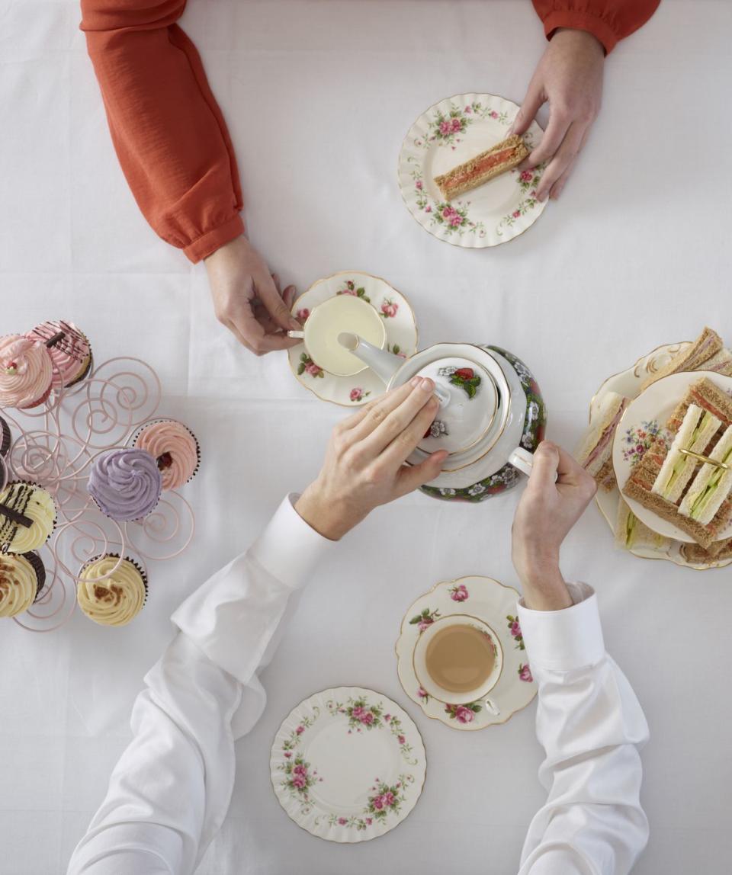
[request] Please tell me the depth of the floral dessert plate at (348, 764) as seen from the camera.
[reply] 107.6 centimeters
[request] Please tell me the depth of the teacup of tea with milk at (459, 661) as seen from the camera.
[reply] 107.8 centimeters
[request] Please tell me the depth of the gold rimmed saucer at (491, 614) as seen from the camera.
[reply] 108.3 centimeters
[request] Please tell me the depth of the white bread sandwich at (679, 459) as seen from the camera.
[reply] 101.5 centimeters
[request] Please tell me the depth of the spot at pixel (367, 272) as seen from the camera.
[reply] 111.2 centimeters
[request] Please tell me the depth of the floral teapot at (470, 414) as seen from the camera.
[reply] 88.9 centimeters
